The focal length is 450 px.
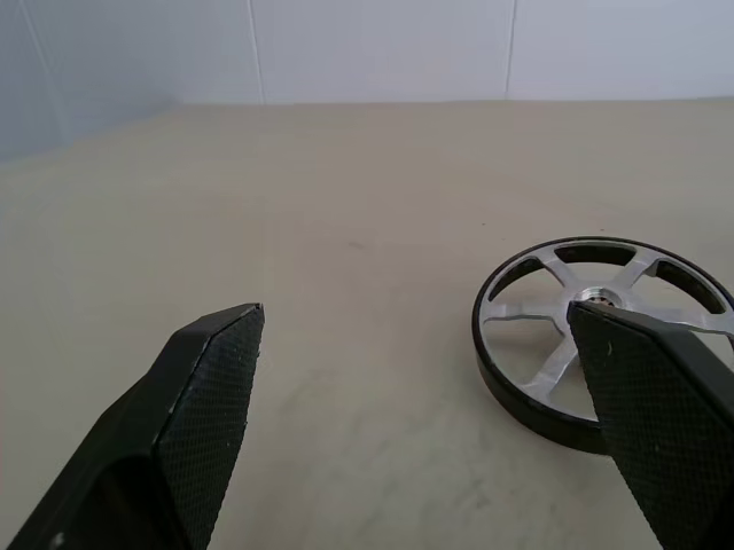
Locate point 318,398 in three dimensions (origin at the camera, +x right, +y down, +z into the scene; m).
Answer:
(-0.019, 0.045, 0.167)

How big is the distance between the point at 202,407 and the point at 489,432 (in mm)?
113

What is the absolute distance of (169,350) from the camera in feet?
0.236

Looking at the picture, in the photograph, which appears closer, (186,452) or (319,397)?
(186,452)

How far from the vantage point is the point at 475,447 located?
0.148 m

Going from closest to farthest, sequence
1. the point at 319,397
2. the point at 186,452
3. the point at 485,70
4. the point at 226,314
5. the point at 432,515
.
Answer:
the point at 186,452
the point at 226,314
the point at 432,515
the point at 319,397
the point at 485,70

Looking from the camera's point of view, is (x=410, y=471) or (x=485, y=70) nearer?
(x=410, y=471)

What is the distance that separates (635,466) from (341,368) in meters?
0.118

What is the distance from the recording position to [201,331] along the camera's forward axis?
76 mm

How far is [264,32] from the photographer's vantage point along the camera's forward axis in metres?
0.640

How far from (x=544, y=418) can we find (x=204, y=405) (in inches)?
4.42

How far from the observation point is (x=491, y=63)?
23.74 inches

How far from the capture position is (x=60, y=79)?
789 mm

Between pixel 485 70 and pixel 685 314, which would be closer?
pixel 685 314

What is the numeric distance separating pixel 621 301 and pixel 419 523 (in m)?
0.099

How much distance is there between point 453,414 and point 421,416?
0.038 feet

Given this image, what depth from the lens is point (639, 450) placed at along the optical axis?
7.7 cm

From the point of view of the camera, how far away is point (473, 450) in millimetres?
147

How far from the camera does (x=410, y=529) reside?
125 millimetres

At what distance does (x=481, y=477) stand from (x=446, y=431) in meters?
0.020

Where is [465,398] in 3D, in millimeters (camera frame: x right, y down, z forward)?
(35, 45, 166)

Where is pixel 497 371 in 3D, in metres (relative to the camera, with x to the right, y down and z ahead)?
(0.044, 0.033, 0.155)

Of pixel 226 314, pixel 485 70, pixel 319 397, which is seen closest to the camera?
pixel 226 314
